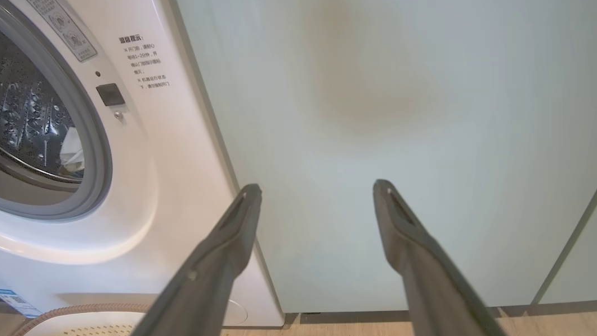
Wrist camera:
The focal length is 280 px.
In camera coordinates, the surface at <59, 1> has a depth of twenty-four centimetres.
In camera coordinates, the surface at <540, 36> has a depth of twenty centimetres.
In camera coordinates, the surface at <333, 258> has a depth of thirty-eight centimetres.
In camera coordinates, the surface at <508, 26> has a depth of twenty centimetres.
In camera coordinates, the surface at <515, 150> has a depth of twenty-six centimetres.
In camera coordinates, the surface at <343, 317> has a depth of fifty-five centimetres.
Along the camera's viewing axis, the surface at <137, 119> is thirty centimetres out.
